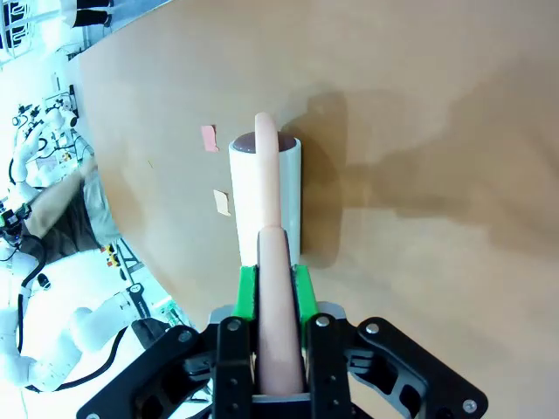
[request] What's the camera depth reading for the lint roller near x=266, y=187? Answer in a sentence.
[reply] The depth is 16.9 cm.
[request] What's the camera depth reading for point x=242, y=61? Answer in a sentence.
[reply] The depth is 22.6 cm.
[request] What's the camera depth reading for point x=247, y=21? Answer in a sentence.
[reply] The depth is 20.3 cm.
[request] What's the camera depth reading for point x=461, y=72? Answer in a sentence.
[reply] The depth is 11.7 cm.
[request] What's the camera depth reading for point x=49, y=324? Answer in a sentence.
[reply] The depth is 291.7 cm.
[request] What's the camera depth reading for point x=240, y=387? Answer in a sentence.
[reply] The depth is 8.1 cm.
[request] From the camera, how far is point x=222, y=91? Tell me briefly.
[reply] 26.0 cm or so.
